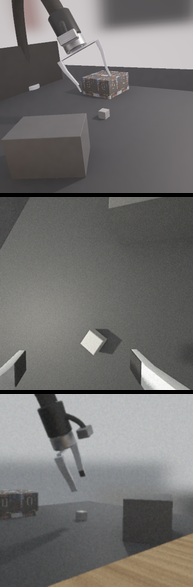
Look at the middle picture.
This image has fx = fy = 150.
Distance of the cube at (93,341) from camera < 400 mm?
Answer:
yes
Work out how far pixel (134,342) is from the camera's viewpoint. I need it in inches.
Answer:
8.6
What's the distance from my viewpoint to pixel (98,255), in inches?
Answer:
10.1
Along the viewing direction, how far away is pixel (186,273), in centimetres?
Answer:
21.4
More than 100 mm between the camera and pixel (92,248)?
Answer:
yes
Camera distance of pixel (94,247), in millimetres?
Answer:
262
